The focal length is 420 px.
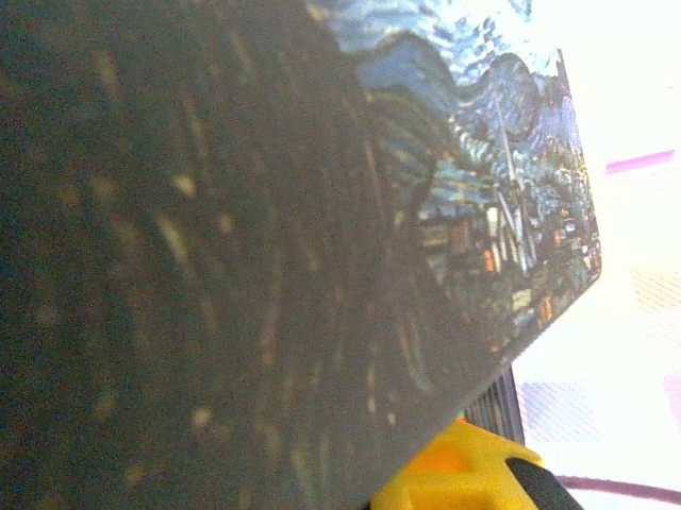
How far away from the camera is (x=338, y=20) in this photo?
5.3cm

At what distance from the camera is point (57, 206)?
3.5 cm

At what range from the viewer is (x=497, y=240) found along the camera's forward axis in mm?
72

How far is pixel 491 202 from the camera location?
2.83 inches

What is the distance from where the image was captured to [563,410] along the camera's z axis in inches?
23.46

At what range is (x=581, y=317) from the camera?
0.63m

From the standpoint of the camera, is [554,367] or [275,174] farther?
[554,367]

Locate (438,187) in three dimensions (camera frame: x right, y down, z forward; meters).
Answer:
(0.016, -0.010, 0.063)

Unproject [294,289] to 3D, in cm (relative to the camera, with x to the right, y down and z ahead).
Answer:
(-0.5, 0.4, 4.7)

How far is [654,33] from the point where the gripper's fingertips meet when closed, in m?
0.56

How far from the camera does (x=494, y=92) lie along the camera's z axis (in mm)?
77

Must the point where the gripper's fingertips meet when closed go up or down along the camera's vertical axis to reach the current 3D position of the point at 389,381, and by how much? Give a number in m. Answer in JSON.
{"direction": "up", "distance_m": 0.019}

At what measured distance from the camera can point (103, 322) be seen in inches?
1.45

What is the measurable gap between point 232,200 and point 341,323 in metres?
0.02

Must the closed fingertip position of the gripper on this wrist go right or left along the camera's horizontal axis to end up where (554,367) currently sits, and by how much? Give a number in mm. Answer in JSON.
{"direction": "right", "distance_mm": 330}

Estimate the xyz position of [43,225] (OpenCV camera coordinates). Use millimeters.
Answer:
(-24, -3, 34)

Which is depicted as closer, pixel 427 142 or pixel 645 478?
pixel 427 142

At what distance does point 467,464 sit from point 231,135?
0.180 feet

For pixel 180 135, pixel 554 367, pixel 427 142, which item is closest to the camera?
pixel 180 135

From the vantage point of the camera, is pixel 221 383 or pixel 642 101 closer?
pixel 221 383

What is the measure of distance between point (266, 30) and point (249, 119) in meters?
0.01

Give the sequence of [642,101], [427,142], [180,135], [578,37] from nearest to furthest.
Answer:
[180,135] < [427,142] < [578,37] < [642,101]

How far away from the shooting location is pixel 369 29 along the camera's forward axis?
0.184ft

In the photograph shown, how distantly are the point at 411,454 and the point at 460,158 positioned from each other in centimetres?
4.5

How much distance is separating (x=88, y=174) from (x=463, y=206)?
2.04 inches

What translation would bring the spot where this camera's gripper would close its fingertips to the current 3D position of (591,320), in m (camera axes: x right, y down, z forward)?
(0.387, 0.062, 0.533)

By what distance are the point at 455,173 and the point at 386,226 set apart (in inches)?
0.73
